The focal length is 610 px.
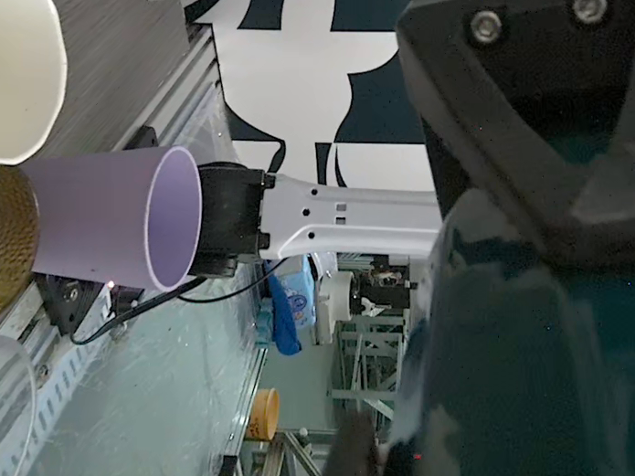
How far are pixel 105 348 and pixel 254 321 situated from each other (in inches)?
18.78

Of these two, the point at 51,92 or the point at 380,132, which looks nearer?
the point at 51,92

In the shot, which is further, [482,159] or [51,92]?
[51,92]

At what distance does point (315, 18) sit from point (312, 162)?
0.205 meters

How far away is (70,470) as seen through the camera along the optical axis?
1.876ft

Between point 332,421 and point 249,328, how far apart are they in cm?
379.2

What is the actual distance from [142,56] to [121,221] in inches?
11.75

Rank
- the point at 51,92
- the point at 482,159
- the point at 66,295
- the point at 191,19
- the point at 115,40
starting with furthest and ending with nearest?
the point at 191,19 > the point at 115,40 > the point at 66,295 > the point at 51,92 > the point at 482,159

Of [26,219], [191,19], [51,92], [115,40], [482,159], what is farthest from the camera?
[191,19]

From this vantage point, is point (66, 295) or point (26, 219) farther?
point (66, 295)

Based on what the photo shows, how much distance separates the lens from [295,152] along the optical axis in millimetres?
882

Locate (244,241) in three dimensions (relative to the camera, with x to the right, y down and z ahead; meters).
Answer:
(-0.056, -0.002, 0.522)

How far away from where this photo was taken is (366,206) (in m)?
0.531

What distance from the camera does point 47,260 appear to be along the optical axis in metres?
0.413

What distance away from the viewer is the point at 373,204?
532 millimetres

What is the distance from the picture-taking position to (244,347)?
3.361ft

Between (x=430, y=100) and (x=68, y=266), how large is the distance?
0.335 metres

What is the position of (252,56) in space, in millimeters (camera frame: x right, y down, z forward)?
(-84, -229, 804)

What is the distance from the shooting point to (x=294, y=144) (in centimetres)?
87.8

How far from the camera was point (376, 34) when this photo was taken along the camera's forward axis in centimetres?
75.3

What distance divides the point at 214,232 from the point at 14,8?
10.01 inches

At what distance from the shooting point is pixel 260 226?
0.524 m

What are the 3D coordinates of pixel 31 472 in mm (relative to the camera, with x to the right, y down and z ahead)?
(-202, 150, 517)
